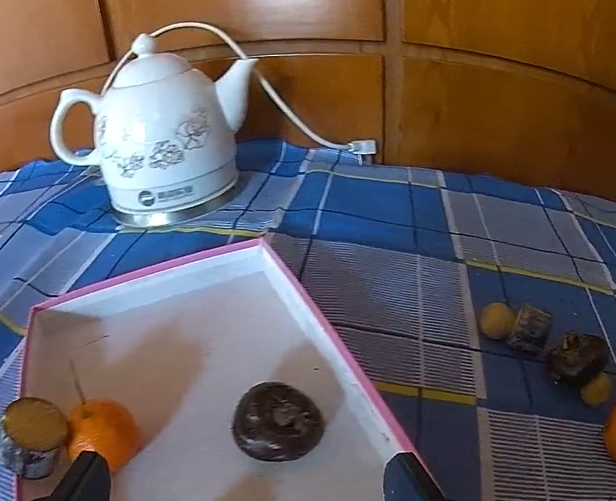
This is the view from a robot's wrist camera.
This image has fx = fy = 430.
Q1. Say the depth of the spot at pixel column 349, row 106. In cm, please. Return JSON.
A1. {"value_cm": 55.1}

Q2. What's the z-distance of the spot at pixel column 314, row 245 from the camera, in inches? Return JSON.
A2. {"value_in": 14.8}

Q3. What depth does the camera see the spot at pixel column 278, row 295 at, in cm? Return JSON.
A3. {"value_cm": 31.0}

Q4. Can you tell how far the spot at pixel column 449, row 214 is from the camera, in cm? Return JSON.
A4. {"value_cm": 44.1}

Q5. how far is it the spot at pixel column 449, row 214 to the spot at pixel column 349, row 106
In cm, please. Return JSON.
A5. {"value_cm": 21.0}

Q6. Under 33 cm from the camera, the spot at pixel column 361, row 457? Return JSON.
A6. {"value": true}

